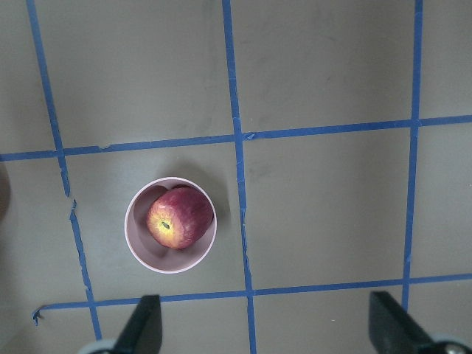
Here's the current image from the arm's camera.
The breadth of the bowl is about five inches.
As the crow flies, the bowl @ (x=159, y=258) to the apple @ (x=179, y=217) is three inches.
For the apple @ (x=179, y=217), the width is three inches.
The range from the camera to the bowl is nineteen inches.
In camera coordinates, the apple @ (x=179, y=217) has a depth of seventeen inches.
